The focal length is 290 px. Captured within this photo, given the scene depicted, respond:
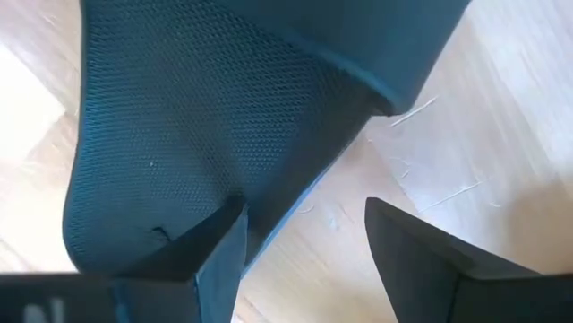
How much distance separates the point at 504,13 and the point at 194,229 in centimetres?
11.0

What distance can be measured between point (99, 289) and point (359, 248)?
10.9cm

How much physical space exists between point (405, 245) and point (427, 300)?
0.59 inches

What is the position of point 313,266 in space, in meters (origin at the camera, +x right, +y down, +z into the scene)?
(0.012, 0.048, 0.134)

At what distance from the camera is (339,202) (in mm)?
120

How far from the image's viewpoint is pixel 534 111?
97mm

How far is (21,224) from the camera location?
0.15 m

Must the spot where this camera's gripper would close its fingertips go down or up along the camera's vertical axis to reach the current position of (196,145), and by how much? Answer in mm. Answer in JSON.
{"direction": "up", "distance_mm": 25}

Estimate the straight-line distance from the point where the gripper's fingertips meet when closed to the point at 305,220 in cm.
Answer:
1.8

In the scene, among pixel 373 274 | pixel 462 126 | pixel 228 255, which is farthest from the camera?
pixel 373 274

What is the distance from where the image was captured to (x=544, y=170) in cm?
10.3

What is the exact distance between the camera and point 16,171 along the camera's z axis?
14.1 centimetres

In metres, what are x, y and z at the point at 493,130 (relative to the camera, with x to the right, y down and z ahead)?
(0.072, -0.011, 0.101)

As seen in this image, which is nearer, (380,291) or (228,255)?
(228,255)

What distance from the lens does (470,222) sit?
115mm

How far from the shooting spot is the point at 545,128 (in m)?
0.10

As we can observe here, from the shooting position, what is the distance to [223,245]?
6.9 centimetres

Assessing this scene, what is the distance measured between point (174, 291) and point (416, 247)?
0.06 metres

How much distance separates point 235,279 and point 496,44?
0.355ft

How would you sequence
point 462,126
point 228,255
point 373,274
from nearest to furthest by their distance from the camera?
point 228,255
point 462,126
point 373,274

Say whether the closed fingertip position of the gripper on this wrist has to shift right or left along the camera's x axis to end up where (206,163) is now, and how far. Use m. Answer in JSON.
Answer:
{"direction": "left", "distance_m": 0.040}

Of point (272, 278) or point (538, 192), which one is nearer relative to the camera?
point (538, 192)

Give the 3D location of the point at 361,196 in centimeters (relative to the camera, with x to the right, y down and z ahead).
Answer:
(3.0, 1.4, 11.8)

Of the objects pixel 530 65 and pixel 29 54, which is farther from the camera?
pixel 29 54

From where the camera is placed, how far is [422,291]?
0.246 feet

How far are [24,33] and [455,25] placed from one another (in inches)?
6.23

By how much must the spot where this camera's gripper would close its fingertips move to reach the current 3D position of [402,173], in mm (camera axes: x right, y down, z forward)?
(34, -14, 2)
